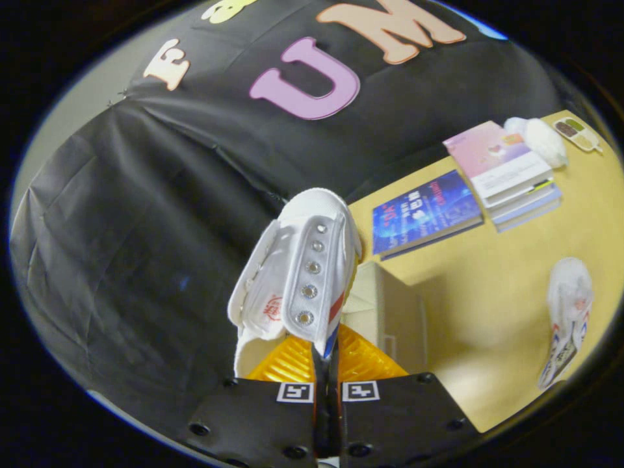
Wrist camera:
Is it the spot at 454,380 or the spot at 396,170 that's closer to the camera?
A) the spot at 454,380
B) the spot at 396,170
A) the spot at 454,380
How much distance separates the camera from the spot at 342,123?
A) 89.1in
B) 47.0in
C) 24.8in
C) 24.8in
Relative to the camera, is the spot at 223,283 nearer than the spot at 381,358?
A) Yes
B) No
B) No
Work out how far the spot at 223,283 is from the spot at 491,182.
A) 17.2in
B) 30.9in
B) 30.9in
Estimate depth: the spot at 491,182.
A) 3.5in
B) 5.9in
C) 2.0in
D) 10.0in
D) 10.0in
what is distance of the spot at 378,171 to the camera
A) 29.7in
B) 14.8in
A) 29.7in
